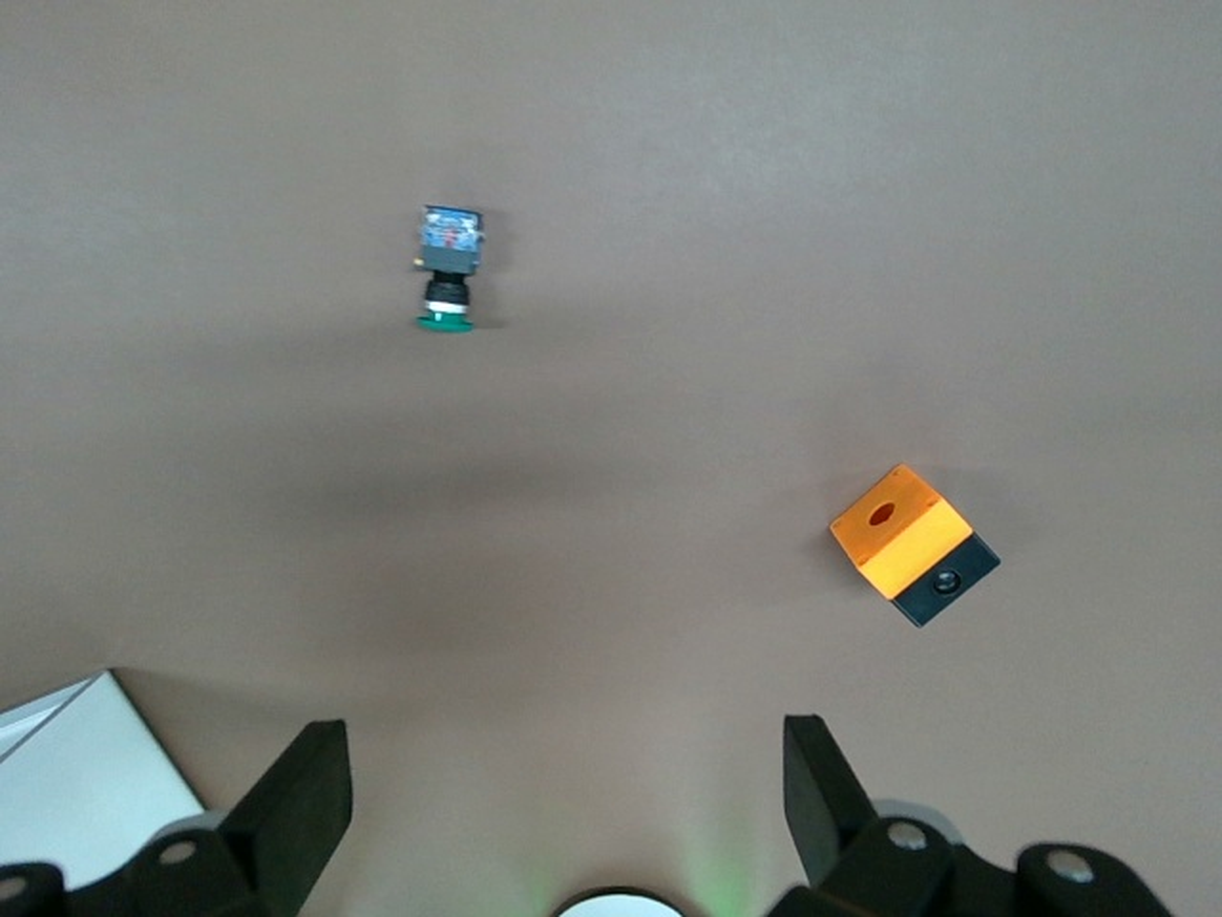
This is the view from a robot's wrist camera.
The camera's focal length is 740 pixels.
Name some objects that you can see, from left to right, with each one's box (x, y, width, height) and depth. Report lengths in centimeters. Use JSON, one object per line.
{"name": "white box", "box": [0, 671, 202, 217], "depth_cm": 54.4}
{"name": "orange and black block", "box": [831, 464, 168, 163], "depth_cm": 47.9}

